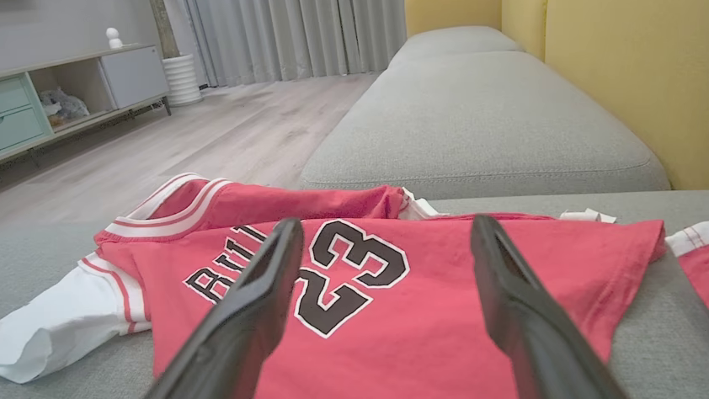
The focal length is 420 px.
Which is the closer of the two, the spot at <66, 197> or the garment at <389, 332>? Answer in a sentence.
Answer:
Looking at the spot at <66, 197> and the garment at <389, 332>, the camera sits closer to the garment at <389, 332>.
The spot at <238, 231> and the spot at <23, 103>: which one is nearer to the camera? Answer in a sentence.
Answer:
When the spot at <238, 231> and the spot at <23, 103> are compared by distance to the camera, the closer is the spot at <238, 231>.
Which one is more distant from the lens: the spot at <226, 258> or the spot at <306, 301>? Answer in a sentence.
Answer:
Of the two, the spot at <226, 258> and the spot at <306, 301>, the farther is the spot at <226, 258>.
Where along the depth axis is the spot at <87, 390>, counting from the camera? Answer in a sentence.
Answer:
The distance from the camera to the spot at <87, 390> comes out to 10.1 inches.
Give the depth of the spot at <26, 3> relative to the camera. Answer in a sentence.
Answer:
In this image, the depth of the spot at <26, 3> is roughly 94.3 inches.
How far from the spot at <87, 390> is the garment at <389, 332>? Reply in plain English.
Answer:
Straight-line distance, the garment at <389, 332> to the spot at <87, 390>: 7.3 inches.
